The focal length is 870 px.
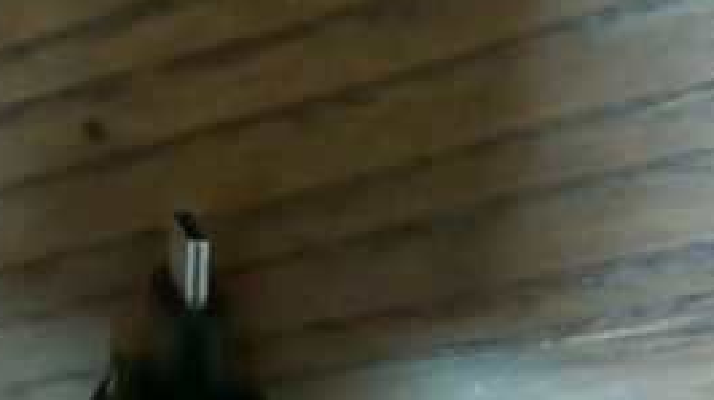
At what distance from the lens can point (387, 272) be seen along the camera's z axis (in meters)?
0.094

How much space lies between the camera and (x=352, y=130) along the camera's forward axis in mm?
89

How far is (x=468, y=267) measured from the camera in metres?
0.094

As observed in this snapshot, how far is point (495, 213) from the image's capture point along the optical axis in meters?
0.092

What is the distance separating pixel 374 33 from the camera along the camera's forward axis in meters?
0.085

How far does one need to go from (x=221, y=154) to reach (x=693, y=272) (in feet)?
0.160

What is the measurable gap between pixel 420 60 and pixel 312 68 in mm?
10

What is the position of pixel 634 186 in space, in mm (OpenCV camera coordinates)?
(27, -2, 92)

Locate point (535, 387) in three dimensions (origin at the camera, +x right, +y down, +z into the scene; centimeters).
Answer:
(1.8, 2.0, 9.9)

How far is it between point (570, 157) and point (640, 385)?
0.026m

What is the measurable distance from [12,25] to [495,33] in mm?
48

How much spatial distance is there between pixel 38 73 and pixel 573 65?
5.3 cm

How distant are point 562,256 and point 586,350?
0.011m

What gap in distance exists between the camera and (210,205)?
0.299 ft

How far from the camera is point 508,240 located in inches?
3.67

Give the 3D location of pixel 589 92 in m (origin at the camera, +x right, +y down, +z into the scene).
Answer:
(0.022, -0.011, 0.088)

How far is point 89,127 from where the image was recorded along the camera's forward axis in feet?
0.288

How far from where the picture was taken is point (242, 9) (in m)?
0.084
